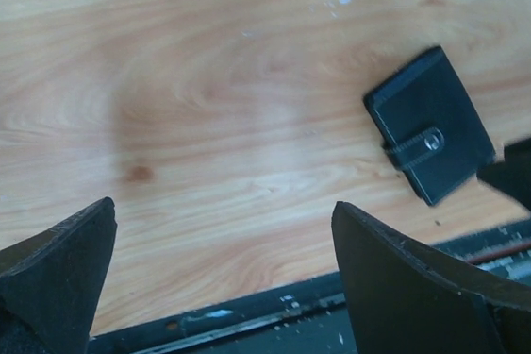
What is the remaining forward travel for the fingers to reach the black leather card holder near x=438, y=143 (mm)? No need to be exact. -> Around 128 mm to go.
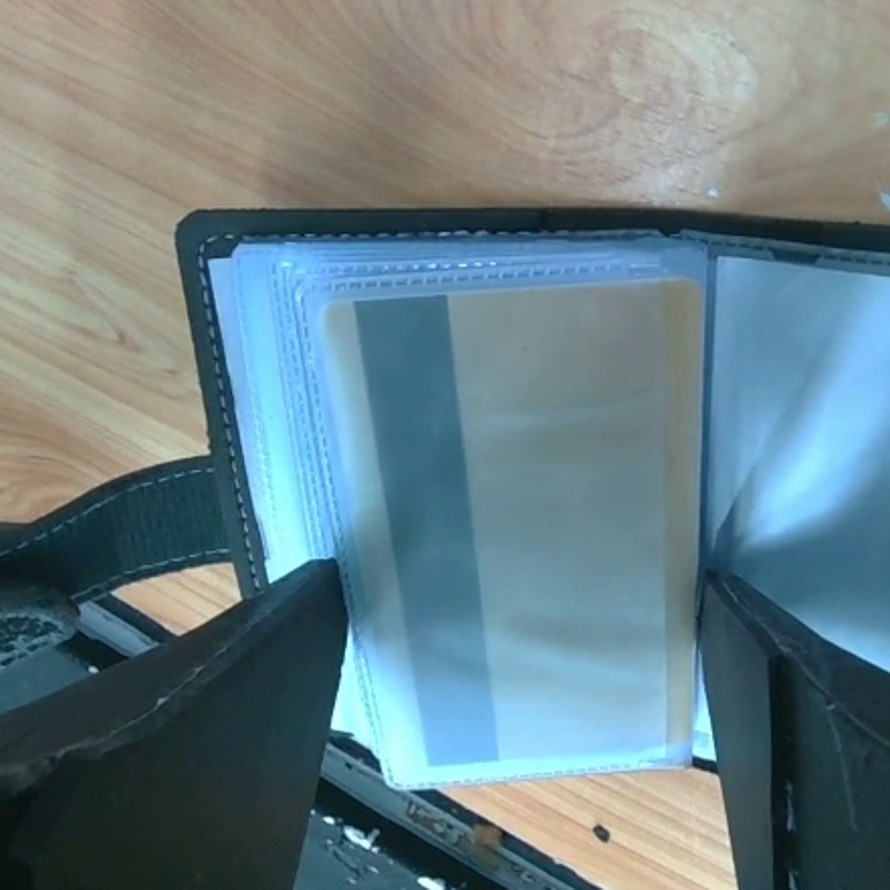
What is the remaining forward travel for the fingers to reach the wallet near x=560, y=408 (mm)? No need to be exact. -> Around 8 mm to go.
